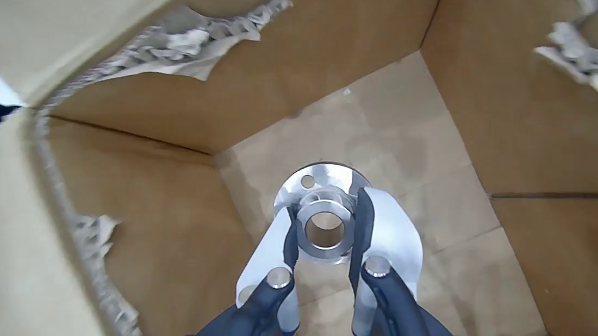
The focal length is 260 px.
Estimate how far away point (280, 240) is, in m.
0.103
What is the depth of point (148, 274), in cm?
14.6
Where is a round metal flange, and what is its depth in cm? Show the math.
Position in the image: (320, 190)
Endpoints: (303, 256), (331, 162)
Span in the image = √((331 − 303)² + (256 − 162)²) = 98 px
True span ≈ 4.8 cm
Depth = focal length × true span ÷ span in the image = 260 × 4.8 ÷ 98 = 12.7 cm
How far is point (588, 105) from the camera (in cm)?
10.1
